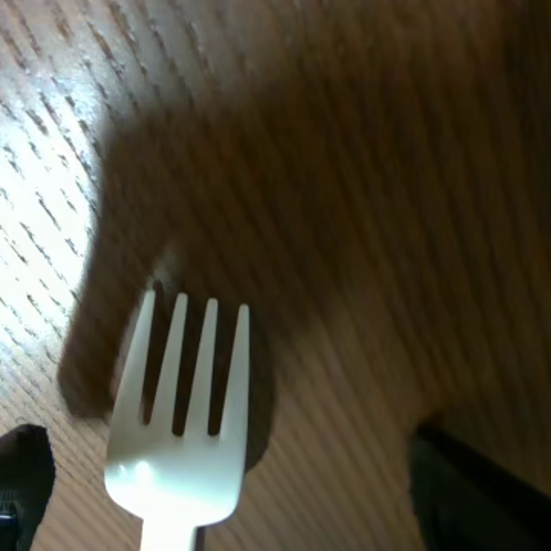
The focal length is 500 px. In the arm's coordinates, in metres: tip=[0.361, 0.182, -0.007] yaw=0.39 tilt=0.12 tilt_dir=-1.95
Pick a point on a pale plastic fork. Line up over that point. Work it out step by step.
Pale plastic fork: pixel (172, 476)
Going straight down, the gripper lands at: (221, 452)
Error right in the image ≈ -0.008 m
Error up in the image ≈ -0.002 m
Image right, in the arm's axes = (cos(yaw), sin(yaw)) = (cos(0.39), sin(0.39)) = (0.925, 0.380)
Image up, in the arm's axes = (-sin(yaw), cos(yaw)) = (-0.380, 0.925)
Move = error right · image right + error up · image up = -0.008 · (0.925, 0.380) + (-0.002) · (-0.380, 0.925) = (-0.007, -0.005) m
New position = tip + move = (0.361, 0.182) + (-0.007, -0.005) = (0.354, 0.177) m
Length of the move = √((-0.007)² + (-0.005)²) = 0.009 m
Lined up already (within 0.02 m)? 0.009 < 0.02, so yes
